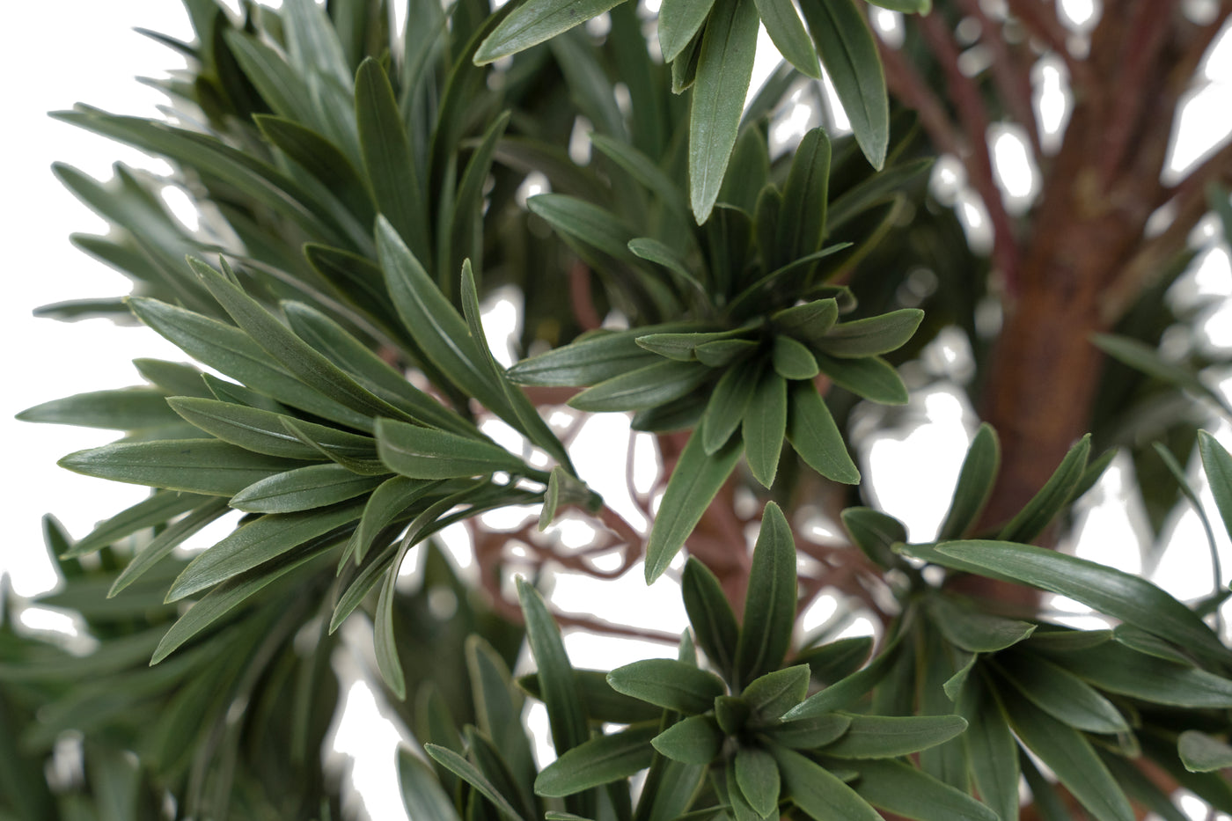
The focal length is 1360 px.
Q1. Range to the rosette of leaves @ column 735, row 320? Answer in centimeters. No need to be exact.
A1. 44cm.

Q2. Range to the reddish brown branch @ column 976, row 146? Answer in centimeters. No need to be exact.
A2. 55cm.

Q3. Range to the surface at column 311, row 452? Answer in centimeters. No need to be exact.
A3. 40cm.

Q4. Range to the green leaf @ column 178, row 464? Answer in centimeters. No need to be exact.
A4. 39cm.

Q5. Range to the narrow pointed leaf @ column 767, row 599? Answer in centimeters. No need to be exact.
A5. 42cm.

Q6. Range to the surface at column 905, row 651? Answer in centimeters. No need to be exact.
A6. 45cm.

